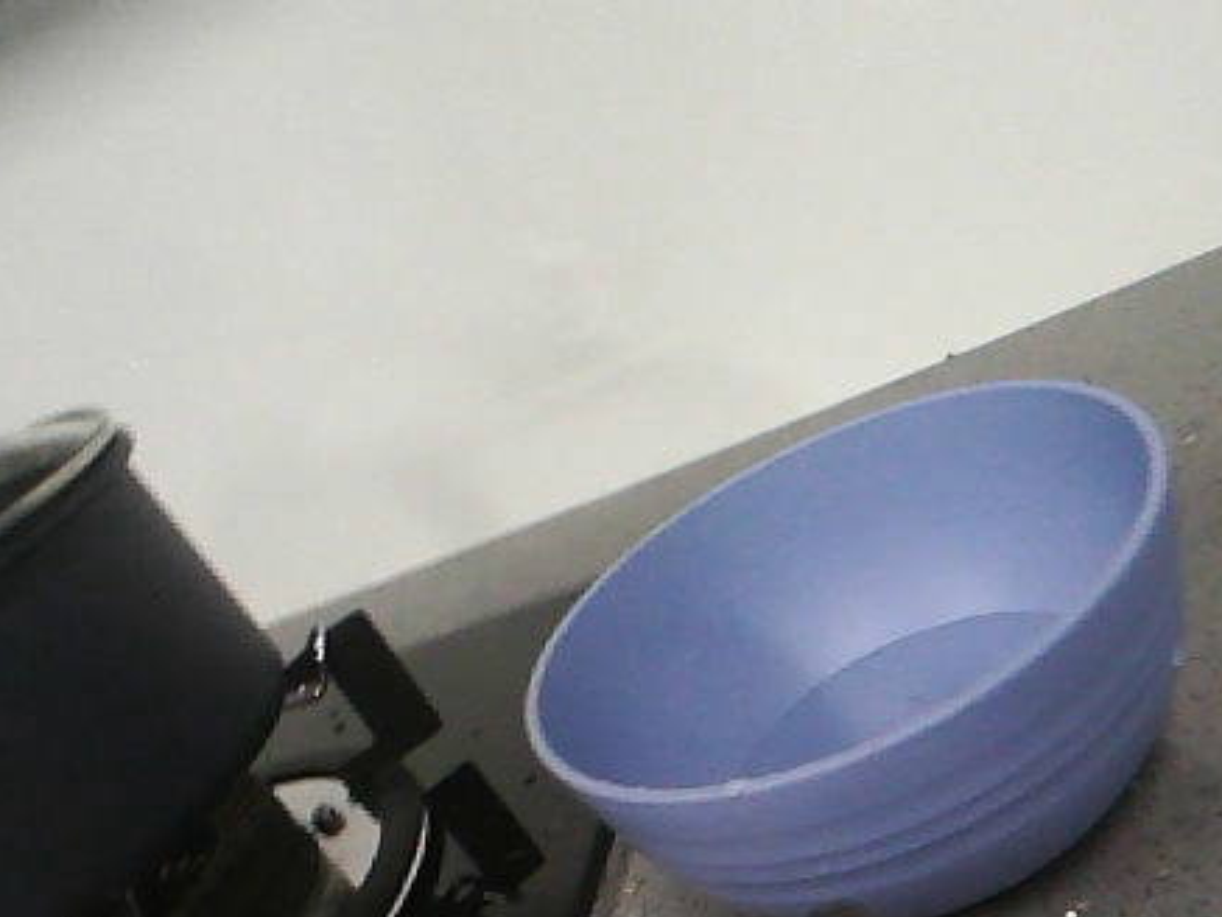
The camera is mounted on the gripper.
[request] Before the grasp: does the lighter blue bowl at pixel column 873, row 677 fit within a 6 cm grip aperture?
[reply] no
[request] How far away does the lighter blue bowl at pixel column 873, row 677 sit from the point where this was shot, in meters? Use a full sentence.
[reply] In camera coordinates, the lighter blue bowl at pixel column 873, row 677 has a depth of 0.363 m.
